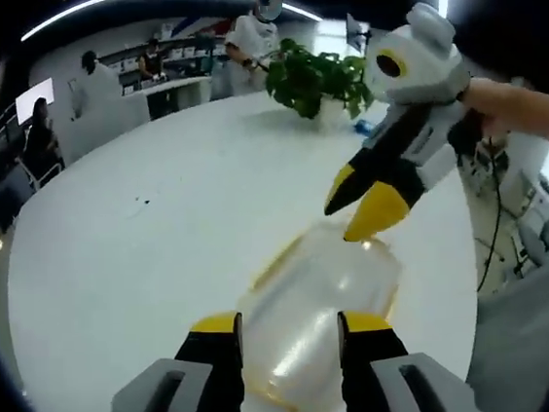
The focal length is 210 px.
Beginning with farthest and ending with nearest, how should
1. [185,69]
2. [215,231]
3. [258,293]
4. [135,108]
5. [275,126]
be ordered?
[185,69], [135,108], [275,126], [215,231], [258,293]

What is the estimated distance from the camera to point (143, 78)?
2.542 meters

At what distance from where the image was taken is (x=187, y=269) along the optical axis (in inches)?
9.44

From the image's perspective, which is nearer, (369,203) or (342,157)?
(369,203)

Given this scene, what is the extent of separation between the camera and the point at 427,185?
0.105 metres

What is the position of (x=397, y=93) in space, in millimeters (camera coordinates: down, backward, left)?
(-98, -135, -103)

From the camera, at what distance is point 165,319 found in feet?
0.606

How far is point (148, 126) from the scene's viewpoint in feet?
2.371

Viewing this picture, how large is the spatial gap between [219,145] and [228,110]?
1.302 feet

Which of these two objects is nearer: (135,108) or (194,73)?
(135,108)

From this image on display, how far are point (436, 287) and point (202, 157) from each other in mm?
534

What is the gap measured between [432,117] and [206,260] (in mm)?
282

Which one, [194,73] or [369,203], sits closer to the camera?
[369,203]

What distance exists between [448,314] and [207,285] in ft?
1.068

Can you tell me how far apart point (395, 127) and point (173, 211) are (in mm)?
333

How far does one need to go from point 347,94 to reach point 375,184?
592mm

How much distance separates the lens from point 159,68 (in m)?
2.707

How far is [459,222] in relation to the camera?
32.3 centimetres

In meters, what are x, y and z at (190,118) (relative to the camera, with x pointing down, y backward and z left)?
(-0.360, -0.747, 0.350)

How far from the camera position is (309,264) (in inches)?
9.95

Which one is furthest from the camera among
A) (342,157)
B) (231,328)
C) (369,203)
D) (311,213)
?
(342,157)

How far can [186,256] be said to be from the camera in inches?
10.00

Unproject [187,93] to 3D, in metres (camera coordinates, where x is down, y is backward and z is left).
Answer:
(-1.687, -2.590, 1.334)
